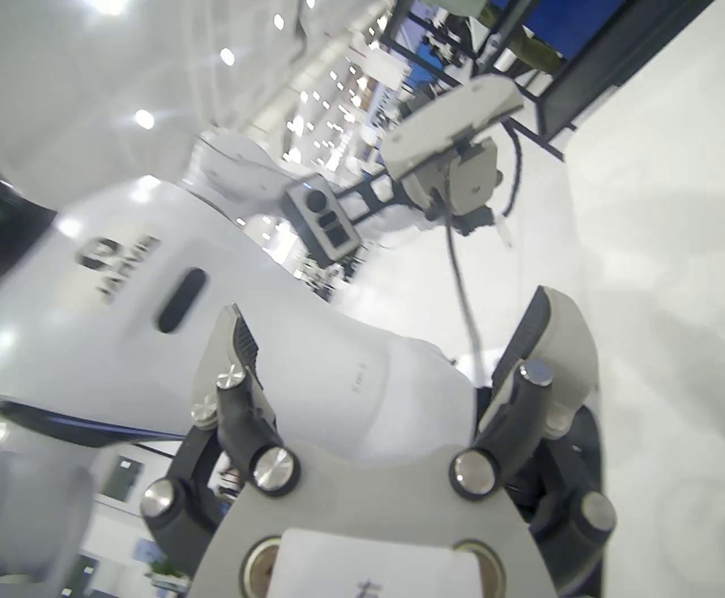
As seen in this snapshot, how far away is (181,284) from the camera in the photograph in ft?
0.827

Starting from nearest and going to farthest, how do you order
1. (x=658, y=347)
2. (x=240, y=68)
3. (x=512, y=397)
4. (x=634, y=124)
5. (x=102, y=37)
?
(x=512, y=397) → (x=658, y=347) → (x=634, y=124) → (x=102, y=37) → (x=240, y=68)

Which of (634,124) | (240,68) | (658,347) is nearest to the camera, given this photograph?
(658,347)

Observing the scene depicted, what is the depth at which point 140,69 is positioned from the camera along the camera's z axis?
2811 mm

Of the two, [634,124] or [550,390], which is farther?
[634,124]

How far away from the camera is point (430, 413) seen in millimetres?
383

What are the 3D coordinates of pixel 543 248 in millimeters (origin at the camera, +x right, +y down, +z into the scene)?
(823, -186, 1246)

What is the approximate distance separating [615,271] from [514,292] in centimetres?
109.6

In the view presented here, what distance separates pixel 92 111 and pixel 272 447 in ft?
14.267

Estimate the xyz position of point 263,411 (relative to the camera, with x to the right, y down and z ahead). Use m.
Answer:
(-0.030, 0.035, 0.077)

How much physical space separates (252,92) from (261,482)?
6.076m

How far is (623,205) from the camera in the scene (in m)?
0.315

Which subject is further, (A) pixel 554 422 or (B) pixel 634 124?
(B) pixel 634 124

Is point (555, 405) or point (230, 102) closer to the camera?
point (555, 405)

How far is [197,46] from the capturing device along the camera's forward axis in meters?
3.264

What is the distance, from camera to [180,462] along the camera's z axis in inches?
2.81

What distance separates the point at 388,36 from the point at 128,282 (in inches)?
42.20

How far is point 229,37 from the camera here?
3581 mm

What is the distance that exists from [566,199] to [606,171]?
44.49 inches

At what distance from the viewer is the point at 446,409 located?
396 mm

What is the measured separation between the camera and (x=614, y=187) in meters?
0.337

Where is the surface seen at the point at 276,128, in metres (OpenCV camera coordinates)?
(-1.661, -2.982, 4.927)

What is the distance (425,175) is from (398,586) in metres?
0.184
